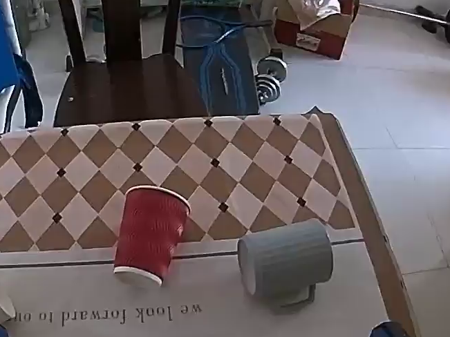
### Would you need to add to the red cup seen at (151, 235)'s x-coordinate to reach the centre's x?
yes

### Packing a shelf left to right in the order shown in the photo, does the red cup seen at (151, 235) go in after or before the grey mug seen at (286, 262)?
before

